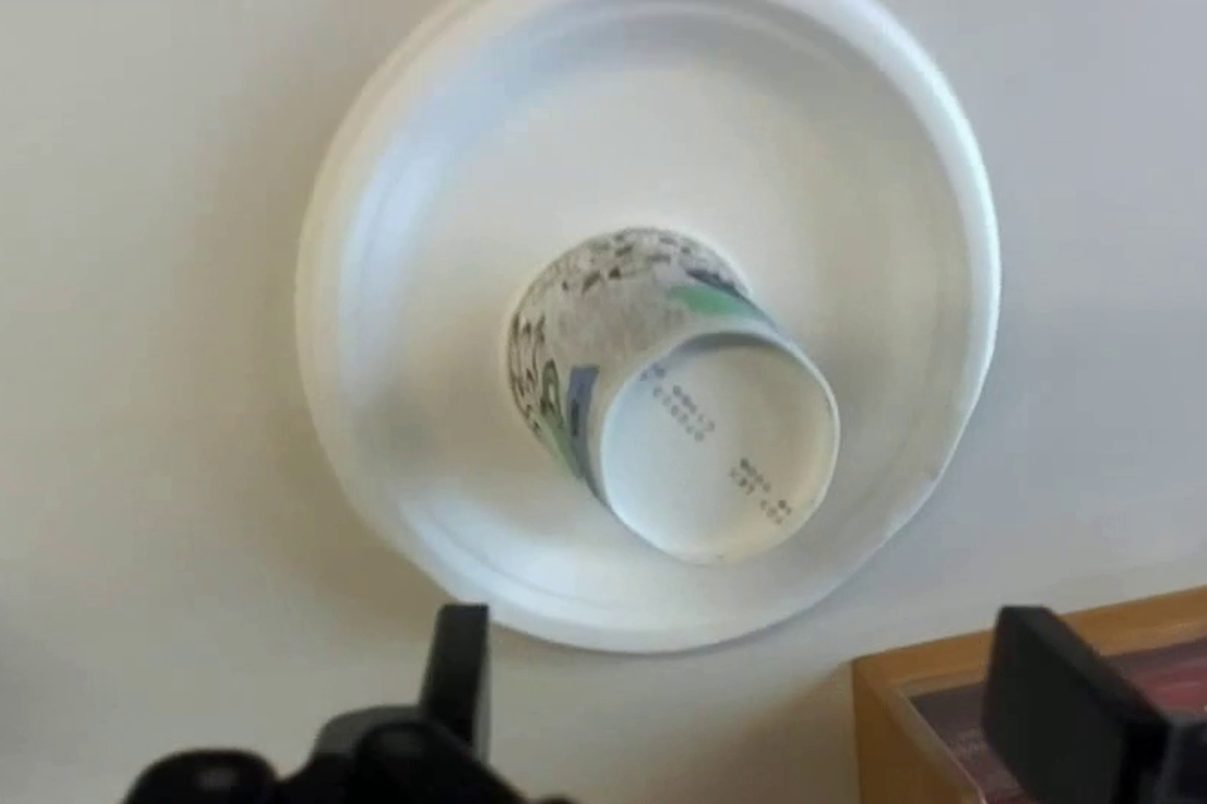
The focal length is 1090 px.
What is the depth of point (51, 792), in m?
0.410
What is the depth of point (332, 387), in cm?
35.2
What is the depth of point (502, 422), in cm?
36.9
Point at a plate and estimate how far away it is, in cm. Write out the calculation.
Location: (410, 283)
Edge pixels: (296, 327), (996, 327)
Size in the image = 996 - 296 = 700 px
Real size ≈ 22.5 cm
Depth = focal length * real size / size in the image = 1090 * 22.5 / 700 = 35.0 cm
